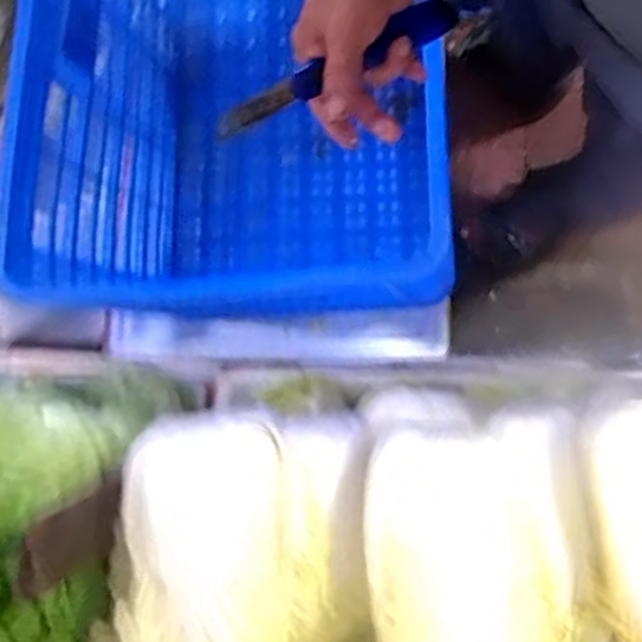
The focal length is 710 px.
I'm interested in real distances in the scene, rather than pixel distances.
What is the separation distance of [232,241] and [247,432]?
0.554m

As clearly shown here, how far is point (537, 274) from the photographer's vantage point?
127.8cm

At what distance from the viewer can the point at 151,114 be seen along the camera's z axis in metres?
0.942

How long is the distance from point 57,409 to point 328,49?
0.324 metres

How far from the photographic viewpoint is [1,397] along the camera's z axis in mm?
682

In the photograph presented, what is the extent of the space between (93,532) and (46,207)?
356 mm

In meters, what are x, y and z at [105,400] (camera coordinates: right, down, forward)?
(-0.185, 0.059, 0.703)

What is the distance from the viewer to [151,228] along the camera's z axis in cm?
95.0

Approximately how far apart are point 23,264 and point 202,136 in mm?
391

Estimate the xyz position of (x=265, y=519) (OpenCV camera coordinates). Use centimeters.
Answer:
(-2.8, 11.2, 47.7)

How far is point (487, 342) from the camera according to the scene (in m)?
1.286

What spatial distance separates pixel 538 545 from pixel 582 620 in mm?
50

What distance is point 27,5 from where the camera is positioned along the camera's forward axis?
0.671 meters

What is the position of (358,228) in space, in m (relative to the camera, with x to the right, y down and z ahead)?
(0.056, -0.134, 0.972)

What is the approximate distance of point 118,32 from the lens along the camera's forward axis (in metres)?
0.852

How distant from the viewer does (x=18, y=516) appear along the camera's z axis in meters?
0.525

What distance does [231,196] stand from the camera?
1.010m
